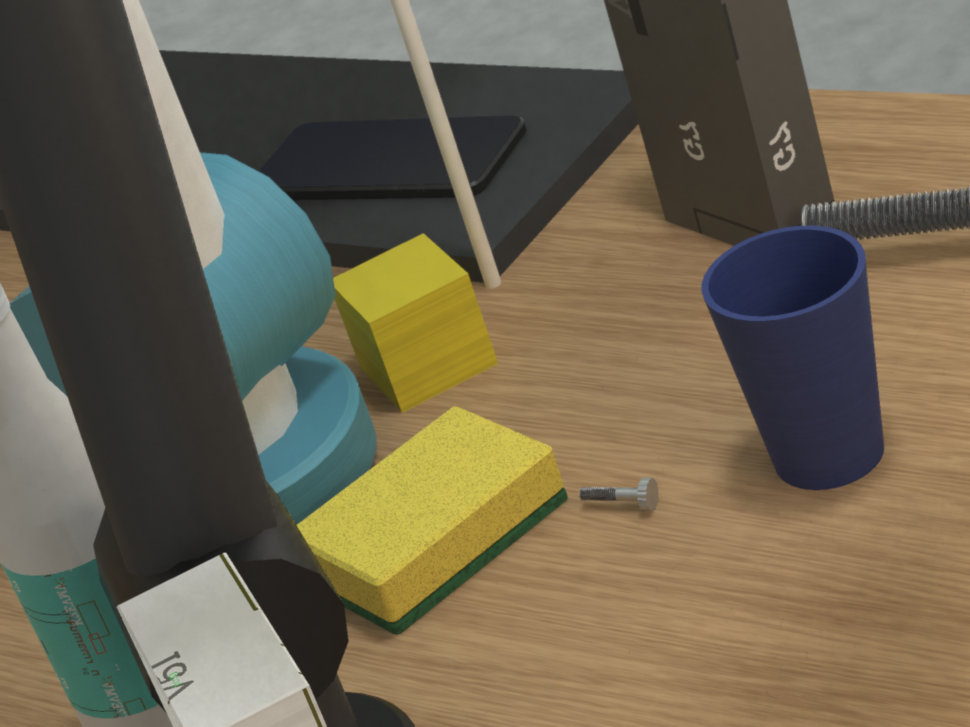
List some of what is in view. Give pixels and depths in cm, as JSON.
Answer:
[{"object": "cup", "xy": [802, 351], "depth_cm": 97.5}, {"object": "bolt", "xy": [638, 494], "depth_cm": 103.7}]

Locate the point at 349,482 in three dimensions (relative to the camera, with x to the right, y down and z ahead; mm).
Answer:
(-62, 54, 1107)

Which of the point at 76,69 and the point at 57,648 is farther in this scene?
the point at 57,648

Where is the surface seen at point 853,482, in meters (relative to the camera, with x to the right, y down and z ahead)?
(0.155, 0.050, 1.023)

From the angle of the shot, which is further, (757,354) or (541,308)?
(541,308)

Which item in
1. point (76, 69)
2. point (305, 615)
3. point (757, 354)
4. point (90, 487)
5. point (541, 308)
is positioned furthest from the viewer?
point (541, 308)

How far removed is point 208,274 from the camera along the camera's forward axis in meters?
1.05

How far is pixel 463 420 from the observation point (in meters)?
1.09

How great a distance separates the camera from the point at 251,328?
1066mm

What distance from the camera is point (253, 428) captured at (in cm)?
109.6

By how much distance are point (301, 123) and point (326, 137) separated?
0.05m

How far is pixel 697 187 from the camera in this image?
3.925 ft

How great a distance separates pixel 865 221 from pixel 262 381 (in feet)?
0.95

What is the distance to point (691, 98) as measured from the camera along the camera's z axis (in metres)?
1.16

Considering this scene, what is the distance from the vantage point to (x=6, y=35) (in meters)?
0.73

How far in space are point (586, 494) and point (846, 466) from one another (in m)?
0.11

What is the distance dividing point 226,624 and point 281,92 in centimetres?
73.4

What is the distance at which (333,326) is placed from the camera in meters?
1.25
